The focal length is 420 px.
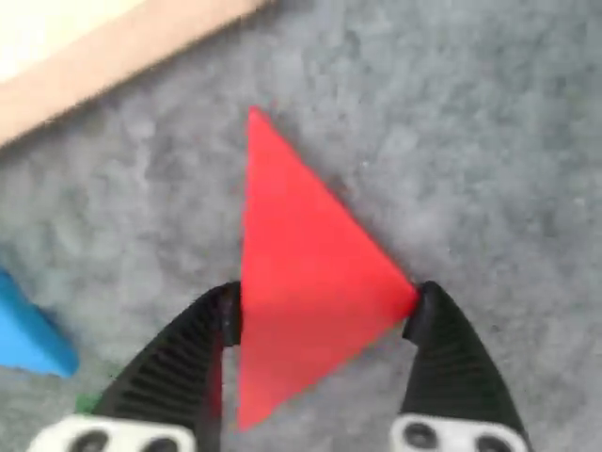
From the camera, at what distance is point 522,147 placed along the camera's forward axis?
0.094 metres

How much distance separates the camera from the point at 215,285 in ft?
0.352

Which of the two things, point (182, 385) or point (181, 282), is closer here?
point (182, 385)

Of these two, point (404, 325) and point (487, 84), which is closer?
point (487, 84)

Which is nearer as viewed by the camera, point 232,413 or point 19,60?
point 19,60

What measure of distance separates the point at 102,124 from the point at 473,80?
0.078 meters

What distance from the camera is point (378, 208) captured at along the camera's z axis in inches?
3.92

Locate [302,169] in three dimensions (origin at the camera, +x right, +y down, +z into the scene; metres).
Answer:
(-0.002, -0.012, 0.092)

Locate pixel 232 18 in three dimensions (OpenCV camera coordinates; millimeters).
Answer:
(-14, -37, 75)

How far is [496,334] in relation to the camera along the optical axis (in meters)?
0.117

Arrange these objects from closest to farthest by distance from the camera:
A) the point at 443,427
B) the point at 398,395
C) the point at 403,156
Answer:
the point at 443,427, the point at 403,156, the point at 398,395

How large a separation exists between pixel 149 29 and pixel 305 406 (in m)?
0.106

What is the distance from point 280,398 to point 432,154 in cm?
8.0

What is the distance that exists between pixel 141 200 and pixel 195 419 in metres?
0.049

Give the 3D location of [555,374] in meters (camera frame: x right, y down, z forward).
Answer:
(0.071, 0.043, 0.124)

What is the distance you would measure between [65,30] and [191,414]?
0.075 meters

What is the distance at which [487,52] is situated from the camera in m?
0.086

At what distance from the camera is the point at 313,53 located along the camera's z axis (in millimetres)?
85

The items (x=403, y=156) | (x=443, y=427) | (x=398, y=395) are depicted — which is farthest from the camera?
(x=398, y=395)

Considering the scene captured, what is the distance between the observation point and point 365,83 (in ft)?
0.288

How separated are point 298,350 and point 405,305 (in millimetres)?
31

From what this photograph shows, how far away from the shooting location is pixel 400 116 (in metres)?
0.091

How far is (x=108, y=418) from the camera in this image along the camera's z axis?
77mm
